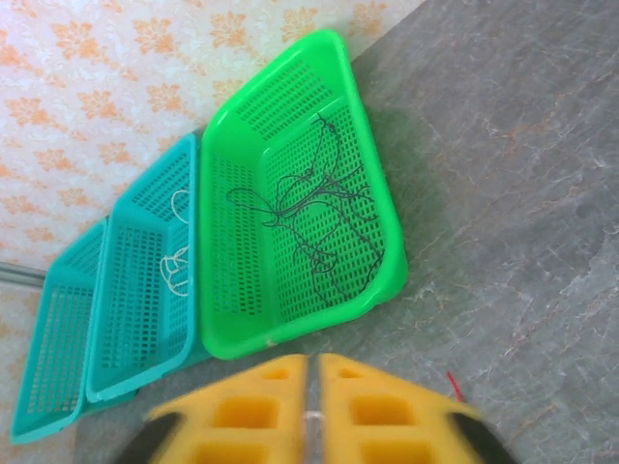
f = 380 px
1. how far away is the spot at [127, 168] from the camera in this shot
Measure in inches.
That's 25.7 inches.
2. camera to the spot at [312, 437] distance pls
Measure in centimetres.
The camera is 40.5 centimetres from the spot at [312, 437].
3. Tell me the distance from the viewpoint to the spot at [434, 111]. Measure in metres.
0.442 metres.
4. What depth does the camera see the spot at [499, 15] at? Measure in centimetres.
Approximately 42.9 centimetres.
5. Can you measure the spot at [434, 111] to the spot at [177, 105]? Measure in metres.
roughly 0.375 metres
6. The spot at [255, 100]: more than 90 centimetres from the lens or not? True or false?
false
